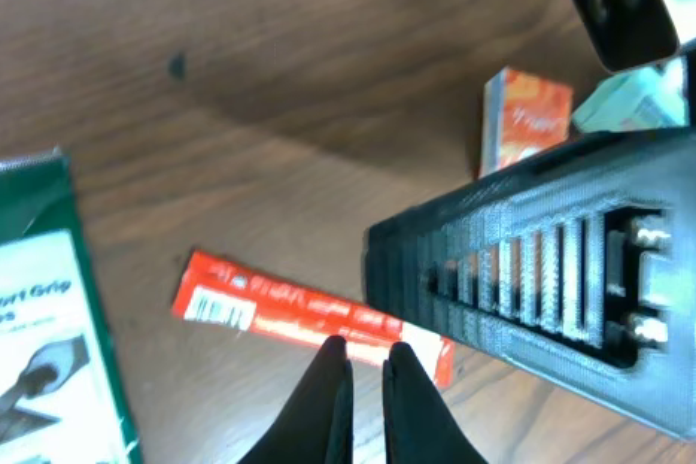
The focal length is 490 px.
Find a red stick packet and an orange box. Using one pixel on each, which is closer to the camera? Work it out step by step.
Red stick packet: pixel (231, 297), depth ≈ 26.2 cm
Orange box: pixel (526, 105), depth ≈ 29.8 cm
Compare the depths: 26.2 < 29.8
Closer: red stick packet
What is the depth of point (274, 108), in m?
0.291
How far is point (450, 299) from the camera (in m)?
0.113
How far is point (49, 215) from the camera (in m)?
0.241
